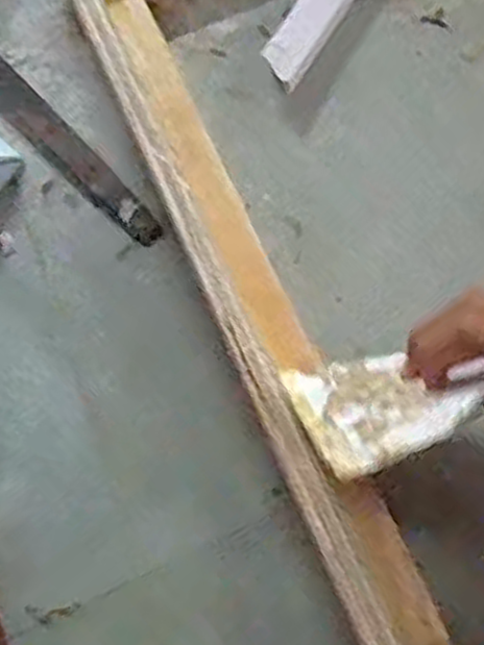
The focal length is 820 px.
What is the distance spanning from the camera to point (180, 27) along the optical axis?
576mm

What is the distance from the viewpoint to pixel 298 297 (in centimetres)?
50.7

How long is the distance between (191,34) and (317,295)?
0.21 m

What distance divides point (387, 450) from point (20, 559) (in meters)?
0.22

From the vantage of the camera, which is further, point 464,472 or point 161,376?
point 161,376

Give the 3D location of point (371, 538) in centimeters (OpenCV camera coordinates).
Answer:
(6.8, 11.3, 42.6)

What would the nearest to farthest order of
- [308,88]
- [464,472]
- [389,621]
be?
[389,621]
[464,472]
[308,88]

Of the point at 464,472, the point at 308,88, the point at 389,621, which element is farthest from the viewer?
the point at 308,88

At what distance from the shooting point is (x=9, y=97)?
1.838ft

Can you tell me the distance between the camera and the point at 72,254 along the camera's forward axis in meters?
0.53

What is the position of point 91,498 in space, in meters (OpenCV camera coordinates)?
(-0.085, 0.101, 0.476)

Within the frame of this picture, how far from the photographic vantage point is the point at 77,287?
0.53 metres

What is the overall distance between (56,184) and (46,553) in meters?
0.23

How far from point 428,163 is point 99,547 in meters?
0.32

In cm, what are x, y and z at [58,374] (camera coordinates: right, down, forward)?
(-11.0, 3.2, 50.6)

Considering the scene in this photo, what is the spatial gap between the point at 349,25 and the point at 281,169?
0.397ft

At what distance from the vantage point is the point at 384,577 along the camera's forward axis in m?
0.42

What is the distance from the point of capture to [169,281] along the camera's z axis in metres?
0.52

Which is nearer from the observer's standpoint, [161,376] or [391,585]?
[391,585]

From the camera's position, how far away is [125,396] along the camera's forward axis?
500mm

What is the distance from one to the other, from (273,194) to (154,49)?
0.12 metres

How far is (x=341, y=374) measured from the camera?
46.0 cm

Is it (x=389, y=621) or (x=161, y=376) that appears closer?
(x=389, y=621)
